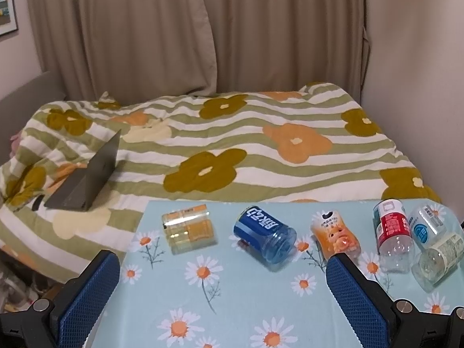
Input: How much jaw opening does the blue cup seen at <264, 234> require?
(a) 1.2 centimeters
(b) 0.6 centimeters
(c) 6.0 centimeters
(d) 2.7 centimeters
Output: (c)
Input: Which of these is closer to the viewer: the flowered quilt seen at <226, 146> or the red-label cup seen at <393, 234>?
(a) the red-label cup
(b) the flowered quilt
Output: (a)
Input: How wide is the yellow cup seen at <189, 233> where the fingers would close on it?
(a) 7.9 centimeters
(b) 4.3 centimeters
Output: (a)
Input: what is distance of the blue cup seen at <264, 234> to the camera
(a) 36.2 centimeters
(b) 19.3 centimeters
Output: (a)
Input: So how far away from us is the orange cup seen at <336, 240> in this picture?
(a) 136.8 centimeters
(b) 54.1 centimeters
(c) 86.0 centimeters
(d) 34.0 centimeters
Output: (d)
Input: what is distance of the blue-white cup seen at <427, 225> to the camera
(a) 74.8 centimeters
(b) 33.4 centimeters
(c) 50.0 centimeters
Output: (b)
